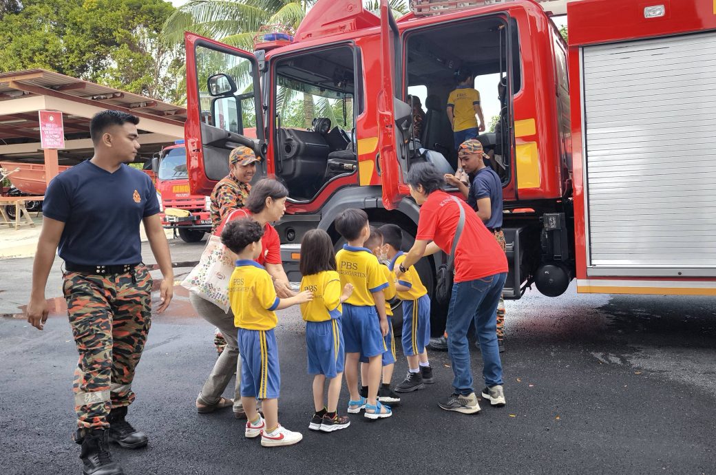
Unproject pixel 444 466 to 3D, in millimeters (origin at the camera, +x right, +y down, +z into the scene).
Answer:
(424, 1124, 3084)

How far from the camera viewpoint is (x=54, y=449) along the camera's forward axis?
345 centimetres

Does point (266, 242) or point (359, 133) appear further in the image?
point (359, 133)

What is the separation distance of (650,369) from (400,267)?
2108 mm

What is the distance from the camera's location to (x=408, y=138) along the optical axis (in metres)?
5.32

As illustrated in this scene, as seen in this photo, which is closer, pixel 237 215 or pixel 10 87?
pixel 237 215

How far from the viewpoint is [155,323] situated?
22.2ft

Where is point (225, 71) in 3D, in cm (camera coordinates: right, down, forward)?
(-127, -160, 603)

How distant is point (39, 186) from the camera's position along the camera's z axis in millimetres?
23734

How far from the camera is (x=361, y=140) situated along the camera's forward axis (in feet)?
18.3

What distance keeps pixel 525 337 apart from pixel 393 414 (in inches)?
83.4

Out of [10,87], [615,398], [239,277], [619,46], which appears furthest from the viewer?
[10,87]

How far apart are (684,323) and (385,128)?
3.38 meters

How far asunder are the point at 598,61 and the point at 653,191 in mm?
1062

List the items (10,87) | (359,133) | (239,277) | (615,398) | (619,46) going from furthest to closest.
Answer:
(10,87) → (359,133) → (619,46) → (615,398) → (239,277)

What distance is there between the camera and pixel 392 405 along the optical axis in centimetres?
399

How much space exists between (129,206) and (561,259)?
3453mm

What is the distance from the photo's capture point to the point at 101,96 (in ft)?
58.7

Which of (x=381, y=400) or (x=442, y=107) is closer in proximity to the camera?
(x=381, y=400)

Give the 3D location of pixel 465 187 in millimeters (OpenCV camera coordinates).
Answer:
(829, -387, 4867)

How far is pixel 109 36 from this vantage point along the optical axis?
27.9 m

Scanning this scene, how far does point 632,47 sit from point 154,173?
14.7m

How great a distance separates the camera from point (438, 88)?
249 inches
